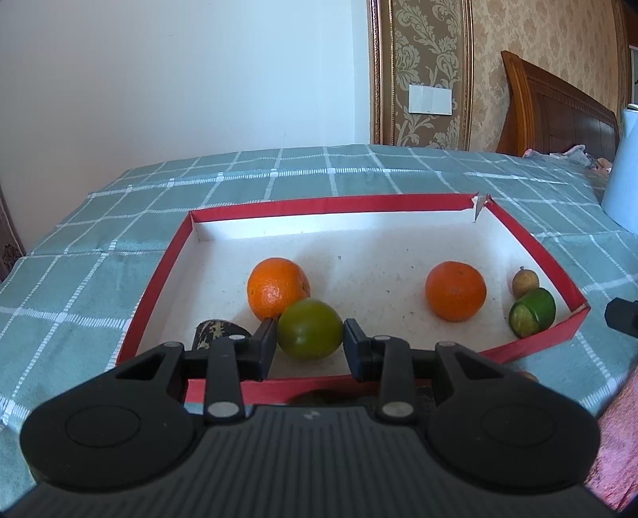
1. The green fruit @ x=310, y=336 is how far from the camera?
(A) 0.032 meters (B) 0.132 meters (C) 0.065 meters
B
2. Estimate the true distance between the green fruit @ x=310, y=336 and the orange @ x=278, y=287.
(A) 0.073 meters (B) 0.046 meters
B
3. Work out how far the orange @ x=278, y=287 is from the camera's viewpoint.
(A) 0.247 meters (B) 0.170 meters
B
